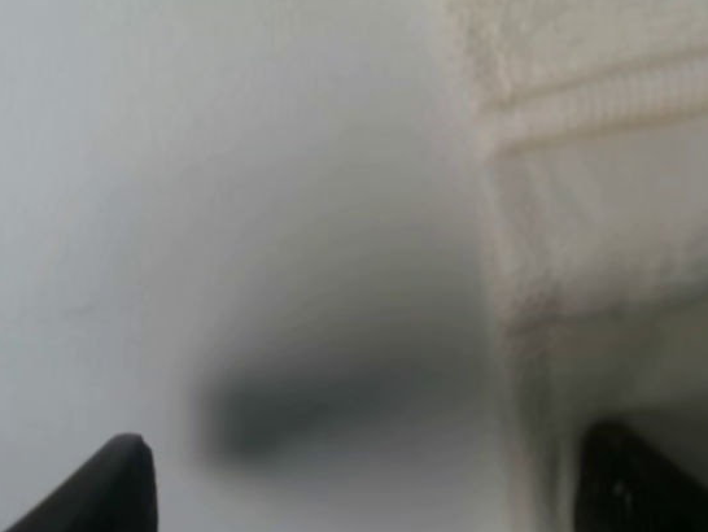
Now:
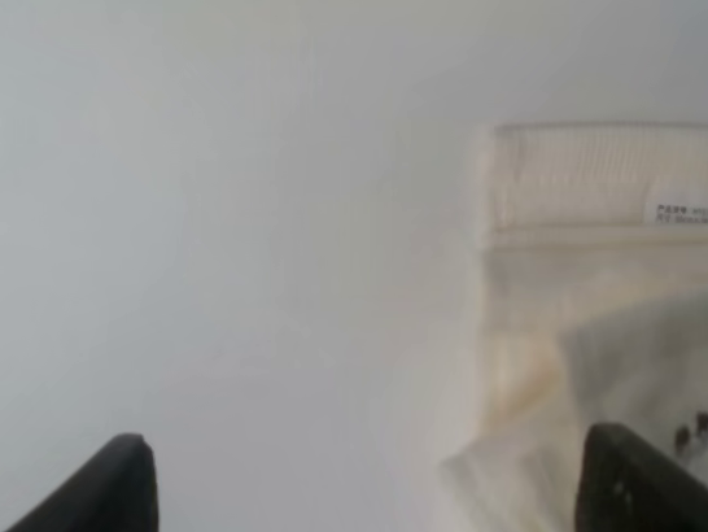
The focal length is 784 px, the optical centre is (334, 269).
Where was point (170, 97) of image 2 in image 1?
out of view
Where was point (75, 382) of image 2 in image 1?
out of view
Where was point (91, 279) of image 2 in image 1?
out of view
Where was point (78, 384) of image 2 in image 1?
out of view
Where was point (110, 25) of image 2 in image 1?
out of view
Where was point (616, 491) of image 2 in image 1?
on the gripper
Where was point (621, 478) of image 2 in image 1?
on the gripper
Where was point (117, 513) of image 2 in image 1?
on the gripper
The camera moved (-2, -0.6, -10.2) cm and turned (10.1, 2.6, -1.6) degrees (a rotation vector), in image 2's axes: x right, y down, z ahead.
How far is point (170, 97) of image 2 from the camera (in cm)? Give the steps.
Same point in image 1: out of view, so can't triangulate
Depth by eye: about 18.3 cm
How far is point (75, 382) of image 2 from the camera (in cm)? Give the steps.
Same point in image 1: out of view, so can't triangulate
Depth by eye: about 20.3 cm
